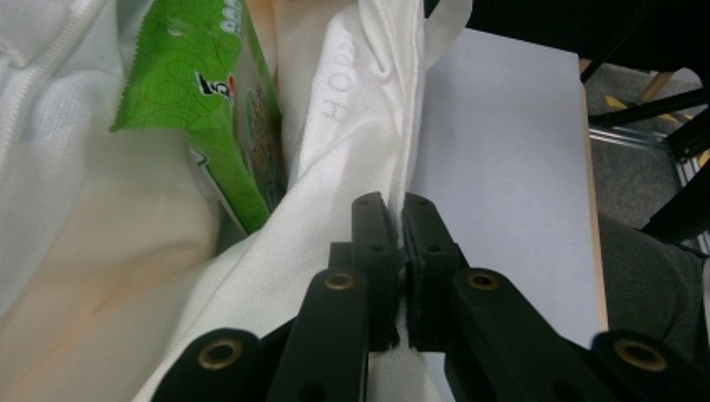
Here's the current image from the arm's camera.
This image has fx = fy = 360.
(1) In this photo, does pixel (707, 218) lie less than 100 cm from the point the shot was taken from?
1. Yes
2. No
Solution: 1
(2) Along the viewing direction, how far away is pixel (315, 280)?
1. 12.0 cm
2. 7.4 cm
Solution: 2
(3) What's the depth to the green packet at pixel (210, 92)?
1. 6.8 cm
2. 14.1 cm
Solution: 2
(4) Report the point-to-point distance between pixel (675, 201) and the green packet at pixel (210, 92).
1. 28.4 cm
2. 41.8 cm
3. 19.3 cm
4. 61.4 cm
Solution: 4
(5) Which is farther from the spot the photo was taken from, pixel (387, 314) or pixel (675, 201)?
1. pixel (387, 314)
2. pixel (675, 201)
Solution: 2
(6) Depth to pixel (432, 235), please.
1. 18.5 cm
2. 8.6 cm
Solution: 2
